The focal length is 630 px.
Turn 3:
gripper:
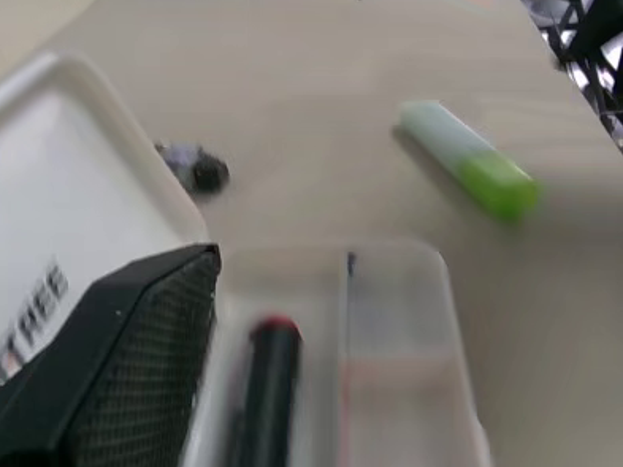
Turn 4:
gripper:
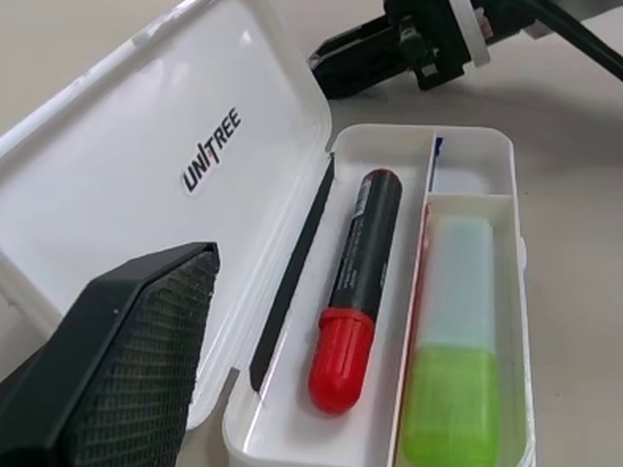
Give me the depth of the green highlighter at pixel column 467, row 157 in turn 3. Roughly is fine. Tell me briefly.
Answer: Roughly 297 millimeters.
